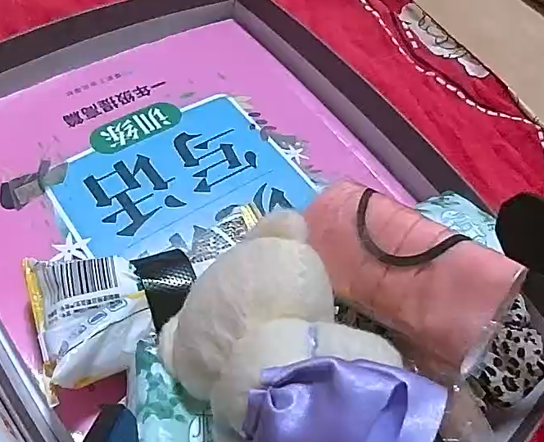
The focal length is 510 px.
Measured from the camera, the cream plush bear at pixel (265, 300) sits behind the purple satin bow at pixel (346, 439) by 0.038 metres.
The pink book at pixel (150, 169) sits 0.239 metres from the camera.
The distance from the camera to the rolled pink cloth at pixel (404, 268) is 0.170 metres.
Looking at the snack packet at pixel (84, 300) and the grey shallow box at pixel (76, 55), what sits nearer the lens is the snack packet.
